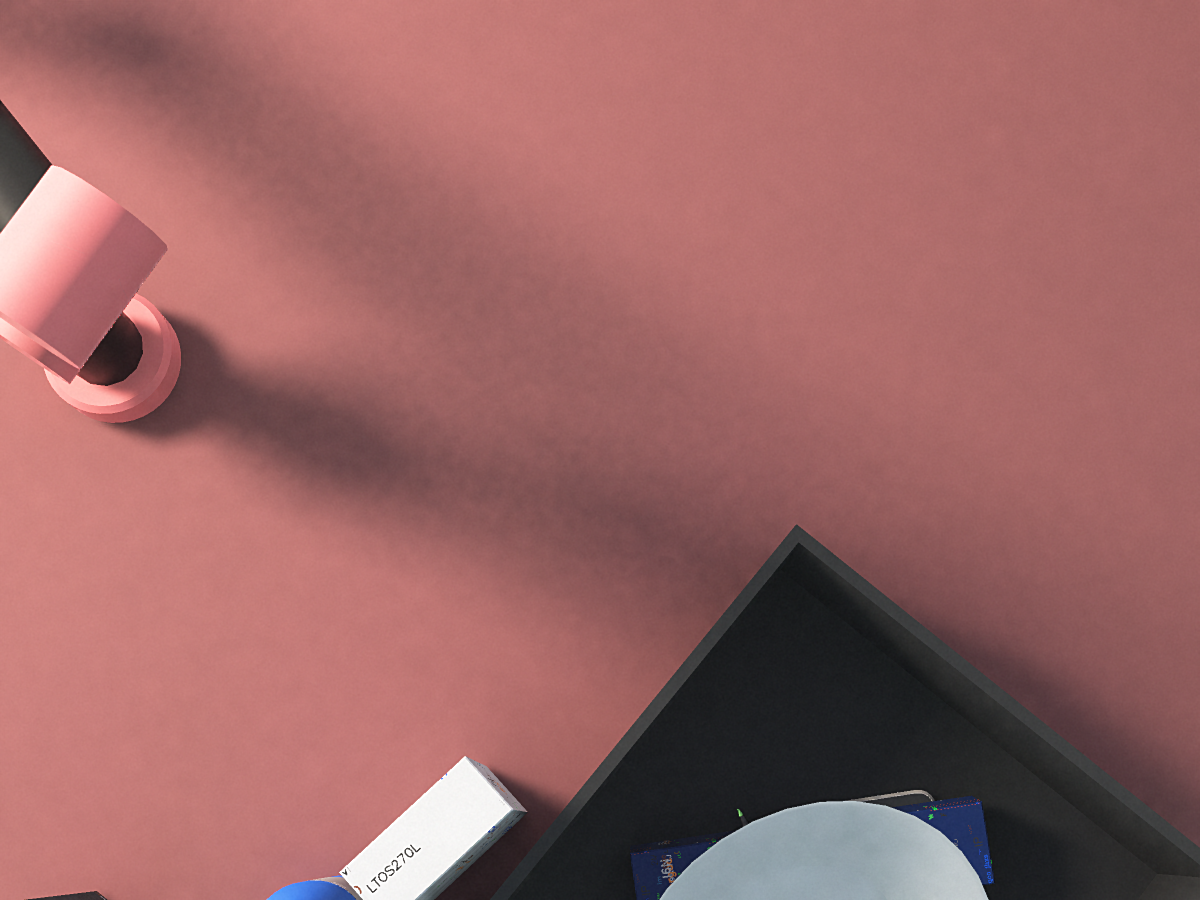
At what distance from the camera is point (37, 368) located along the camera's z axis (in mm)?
1223

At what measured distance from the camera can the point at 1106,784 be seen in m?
1.051

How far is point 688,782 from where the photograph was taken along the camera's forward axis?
1.168 meters

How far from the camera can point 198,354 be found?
4.015 ft

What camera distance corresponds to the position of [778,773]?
1169mm

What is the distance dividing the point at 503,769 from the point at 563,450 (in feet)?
0.653

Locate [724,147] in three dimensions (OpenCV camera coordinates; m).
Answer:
(0.080, -0.194, 1.247)

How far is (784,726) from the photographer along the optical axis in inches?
46.21

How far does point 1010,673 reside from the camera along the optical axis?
118.2cm

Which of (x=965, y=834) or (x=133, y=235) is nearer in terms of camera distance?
(x=133, y=235)

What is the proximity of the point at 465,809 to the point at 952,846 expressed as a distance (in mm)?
263

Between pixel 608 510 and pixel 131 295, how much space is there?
16.63 inches

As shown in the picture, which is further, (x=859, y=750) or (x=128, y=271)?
(x=859, y=750)

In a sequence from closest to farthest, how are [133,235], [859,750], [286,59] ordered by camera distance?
1. [133,235]
2. [859,750]
3. [286,59]

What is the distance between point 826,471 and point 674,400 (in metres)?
0.104

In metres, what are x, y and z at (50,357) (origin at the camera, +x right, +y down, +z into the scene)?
(-0.300, -0.051, 1.063)

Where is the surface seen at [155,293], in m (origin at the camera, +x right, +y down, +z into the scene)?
(-0.281, -0.099, 1.231)

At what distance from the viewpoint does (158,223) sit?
124.0 centimetres

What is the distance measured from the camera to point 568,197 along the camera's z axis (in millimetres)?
1242

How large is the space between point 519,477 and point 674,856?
0.826 ft

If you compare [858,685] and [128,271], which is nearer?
[128,271]

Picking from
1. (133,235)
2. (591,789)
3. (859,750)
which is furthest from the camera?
(859,750)

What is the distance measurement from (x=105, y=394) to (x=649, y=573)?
349 mm
